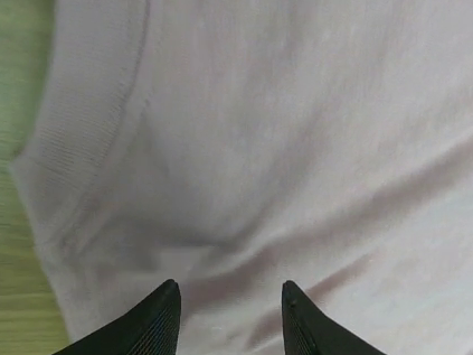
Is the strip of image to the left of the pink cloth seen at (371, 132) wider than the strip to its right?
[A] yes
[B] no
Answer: [A] yes
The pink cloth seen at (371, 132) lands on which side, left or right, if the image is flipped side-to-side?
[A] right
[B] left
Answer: [B] left
